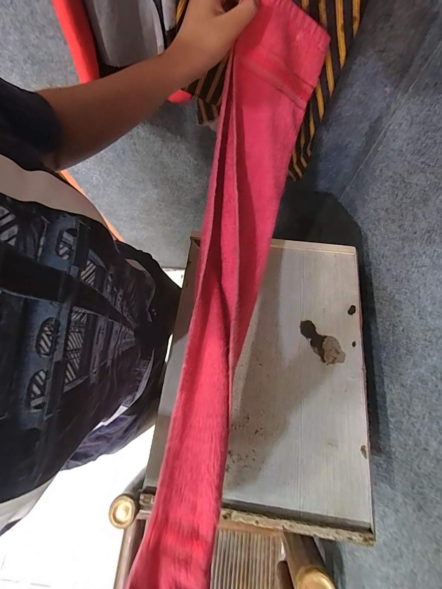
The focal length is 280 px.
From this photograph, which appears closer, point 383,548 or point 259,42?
point 259,42

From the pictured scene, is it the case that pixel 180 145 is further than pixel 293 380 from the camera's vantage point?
Yes

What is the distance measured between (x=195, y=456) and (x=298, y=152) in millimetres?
480

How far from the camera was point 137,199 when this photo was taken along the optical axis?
2.731 feet

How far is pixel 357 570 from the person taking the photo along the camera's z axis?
0.561 m

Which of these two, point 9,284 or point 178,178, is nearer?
point 9,284

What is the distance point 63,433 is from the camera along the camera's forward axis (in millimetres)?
220

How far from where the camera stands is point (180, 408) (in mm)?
361

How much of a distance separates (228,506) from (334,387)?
0.208 meters

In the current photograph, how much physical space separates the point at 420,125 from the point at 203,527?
0.537 metres

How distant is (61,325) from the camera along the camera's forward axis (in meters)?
0.215

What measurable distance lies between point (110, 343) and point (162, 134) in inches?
19.41

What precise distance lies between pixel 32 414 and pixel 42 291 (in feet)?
0.256

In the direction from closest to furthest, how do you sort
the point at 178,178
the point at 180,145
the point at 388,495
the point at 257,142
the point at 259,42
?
the point at 259,42 < the point at 257,142 < the point at 388,495 < the point at 180,145 < the point at 178,178

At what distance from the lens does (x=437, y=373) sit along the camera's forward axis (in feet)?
1.151

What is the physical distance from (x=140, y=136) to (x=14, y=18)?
0.261 metres

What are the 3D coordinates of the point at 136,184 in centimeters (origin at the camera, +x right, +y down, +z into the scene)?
(-24.0, -32.3, 75.8)

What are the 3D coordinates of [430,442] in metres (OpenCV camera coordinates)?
(0.248, 0.165, 0.367)

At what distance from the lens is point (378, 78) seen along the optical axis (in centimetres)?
40.6

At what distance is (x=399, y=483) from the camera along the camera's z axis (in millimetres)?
436

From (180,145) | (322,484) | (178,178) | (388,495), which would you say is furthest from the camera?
(178,178)

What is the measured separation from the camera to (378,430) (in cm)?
48.7

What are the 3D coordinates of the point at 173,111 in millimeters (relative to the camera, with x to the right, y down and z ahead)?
(-93, -362, 496)
